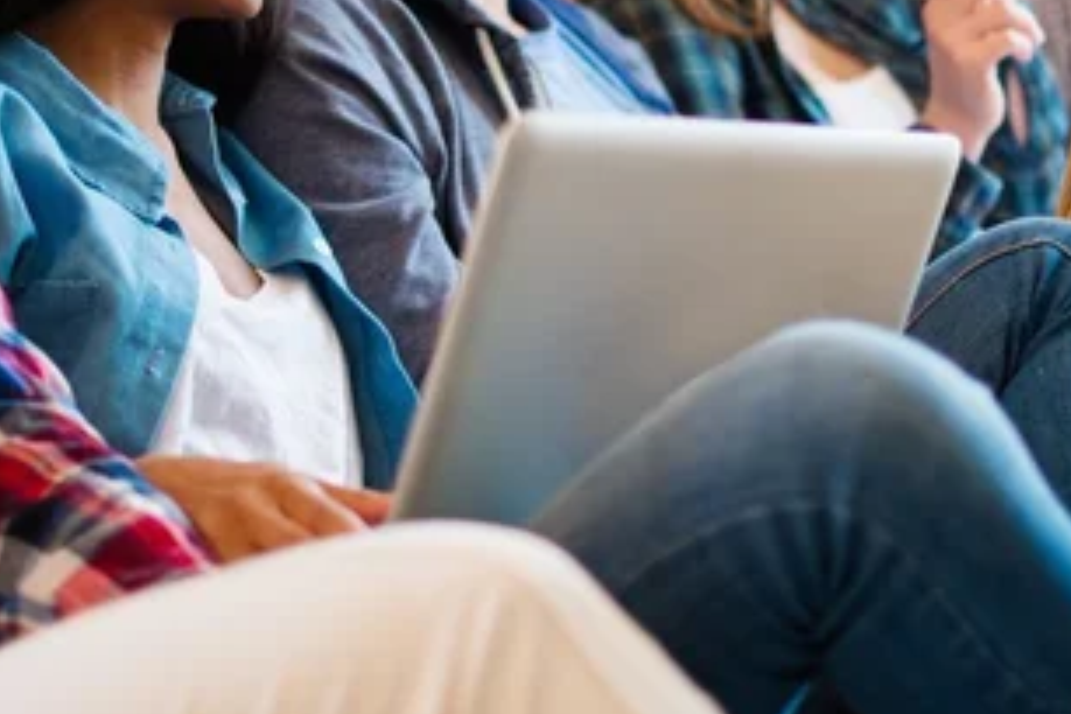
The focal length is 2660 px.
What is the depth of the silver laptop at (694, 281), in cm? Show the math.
Edge pixels: (400, 512), (956, 144)
Real size ~ 29.3 cm
Size in pixels = sqrt((956 - 400)**2 + (512 - 144)**2) = 667 px
Depth = focal length * real size / size in pixels = 2660 * 29.3 / 667 = 116.8 cm
